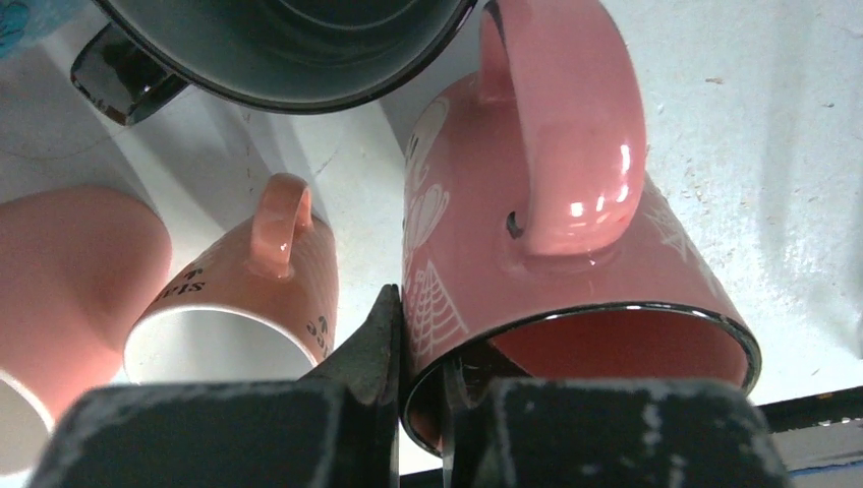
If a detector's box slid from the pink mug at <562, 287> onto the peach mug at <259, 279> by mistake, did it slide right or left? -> Left
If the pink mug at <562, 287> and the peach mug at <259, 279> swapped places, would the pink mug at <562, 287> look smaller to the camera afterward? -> Yes
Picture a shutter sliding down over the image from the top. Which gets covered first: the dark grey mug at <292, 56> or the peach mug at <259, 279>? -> The dark grey mug
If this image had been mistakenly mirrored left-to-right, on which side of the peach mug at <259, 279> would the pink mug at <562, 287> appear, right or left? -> Left
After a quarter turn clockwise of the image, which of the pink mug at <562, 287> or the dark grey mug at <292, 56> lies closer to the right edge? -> The dark grey mug
